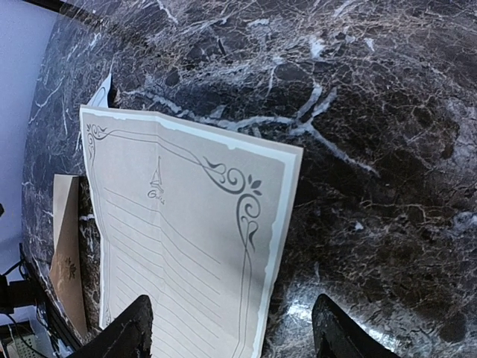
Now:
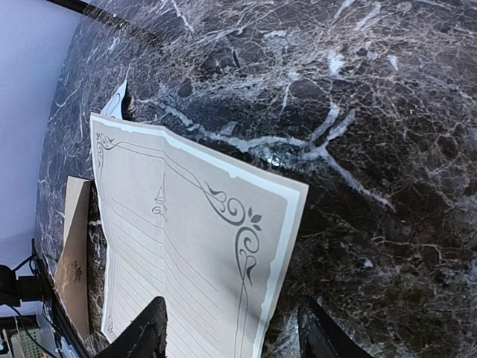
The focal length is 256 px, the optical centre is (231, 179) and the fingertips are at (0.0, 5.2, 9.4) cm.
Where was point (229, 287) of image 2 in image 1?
[232, 256]
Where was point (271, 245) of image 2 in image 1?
[272, 207]
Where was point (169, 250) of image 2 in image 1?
[167, 231]
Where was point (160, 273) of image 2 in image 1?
[158, 257]
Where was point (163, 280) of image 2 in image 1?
[161, 264]
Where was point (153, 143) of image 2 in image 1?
[147, 128]
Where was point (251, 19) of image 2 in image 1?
[234, 9]
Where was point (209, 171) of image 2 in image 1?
[208, 147]
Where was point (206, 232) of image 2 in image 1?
[205, 206]
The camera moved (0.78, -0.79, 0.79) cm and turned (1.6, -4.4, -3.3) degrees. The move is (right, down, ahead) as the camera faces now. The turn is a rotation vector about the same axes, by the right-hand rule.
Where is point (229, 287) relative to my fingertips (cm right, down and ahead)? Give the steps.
In image 1: (232, 256)
Lens distortion: too large to triangulate
Depth ≈ 11.1 cm
Right of the camera ≈ -0.1 cm
Down from the camera ≈ 5.0 cm
From the fingertips = (right, down, depth) - fingertips = (-0.1, 5.0, 11.1) - (0.0, 5.2, 9.4) = (-0.1, -0.2, 1.7) cm
Between the fingers? no
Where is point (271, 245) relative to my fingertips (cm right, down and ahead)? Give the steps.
In image 1: (272, 207)
Lens distortion: small
Corrected for the turn = (272, 207) rotated by (-1.6, 4.4, 3.3) degrees = (291, 218)
Disparity in y = 218 - 245 = -27 px
Pixels from centre = 218 - 179 = 39 px
Depth = (focal length × move down - pixels from centre × move ahead) / disparity = (256 × (-0.79) - 39 × 0.79) / (-27) = (-202.24 - 30.81) / (-27) = -233.05 / (-27) = 8.6 cm
Right of the camera = (x - centre x) × depth / focal length = (271 - 231) × 8.6 / 256 = 1.3 cm
Down from the camera = (y - centre y) × depth / focal length = (245 - 179) × 8.6 / 256 = 2.2 cm
From the fingertips = (right, down, depth) - fingertips = (1.3, 2.2, 8.6) - (0.0, 5.2, 9.4) = (1.3, -3.0, -0.8) cm
Between the fingers? no
